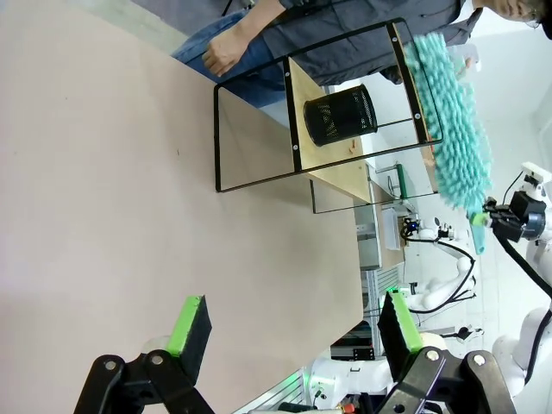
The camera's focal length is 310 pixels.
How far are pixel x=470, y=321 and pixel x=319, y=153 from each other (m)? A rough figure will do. 3.4
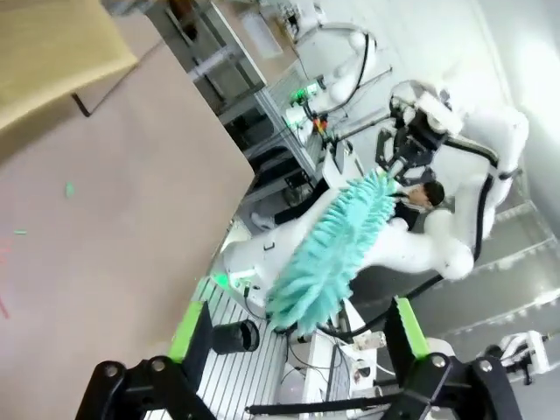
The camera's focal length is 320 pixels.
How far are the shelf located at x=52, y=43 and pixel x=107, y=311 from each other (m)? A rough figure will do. 0.4
